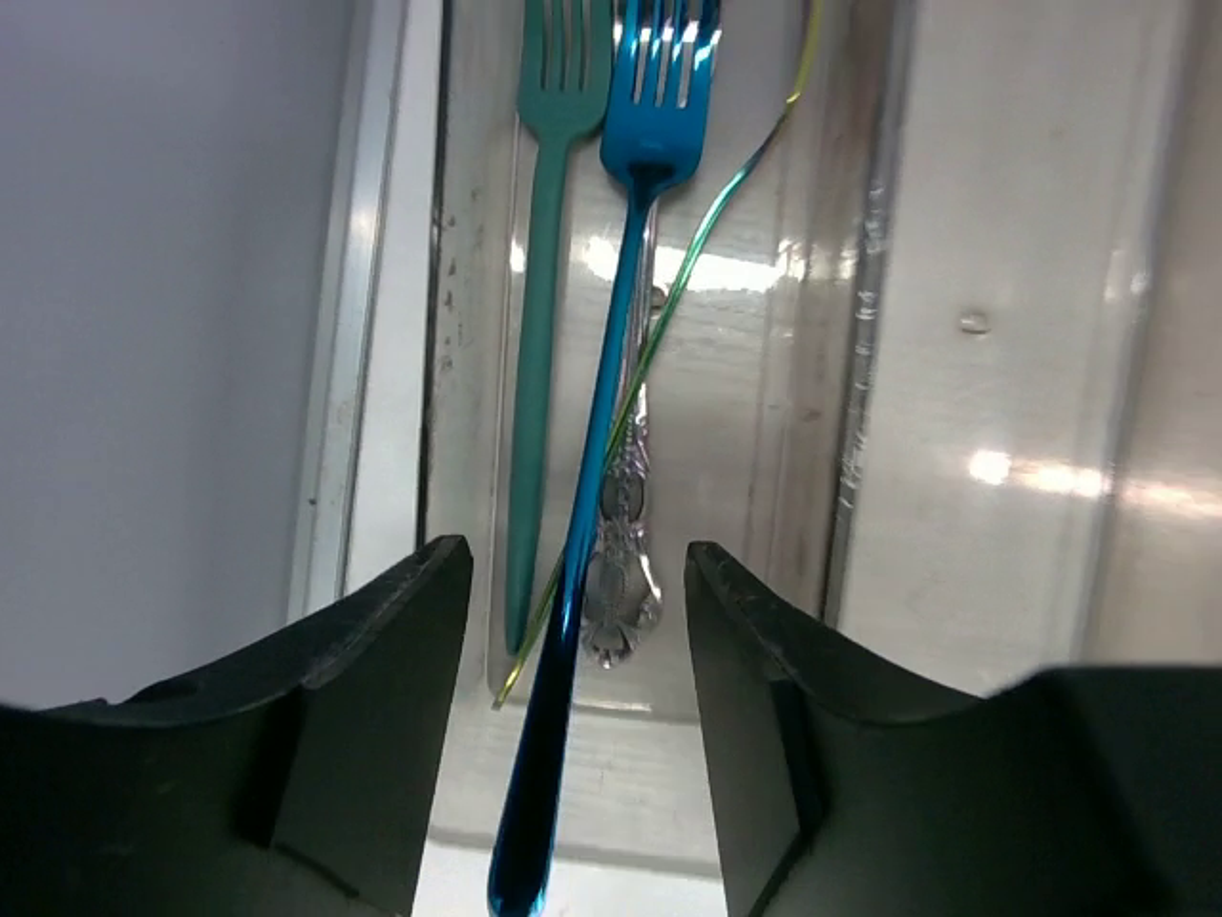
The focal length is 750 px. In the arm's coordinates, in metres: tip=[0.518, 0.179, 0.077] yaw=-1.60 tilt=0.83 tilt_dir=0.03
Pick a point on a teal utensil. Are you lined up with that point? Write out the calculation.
Teal utensil: pixel (566, 48)
Where the gripper would land, going straight down: (585, 540)
Offset right in the picture ≈ -0.006 m
Offset up in the picture ≈ 0.117 m
Picture right, in the arm's axes = (cos(yaw), sin(yaw)) = (cos(-1.60), sin(-1.60)) = (-0.029, -1.000)
Picture up, in the arm's axes = (-sin(yaw), cos(yaw)) = (1.000, -0.029)
Move = offset right · picture right + offset up · picture up = -0.006 · (-0.029, -1.000) + 0.117 · (1.000, -0.029) = (0.117, 0.003) m
Target = tip + move = (0.518, 0.179) + (0.117, 0.003) = (0.635, 0.182) m
Distance to move = √(0.117² + 0.003²) = 0.117 m
Lined up (within 0.02 m)? 0.117 ≥ 0.02, so no
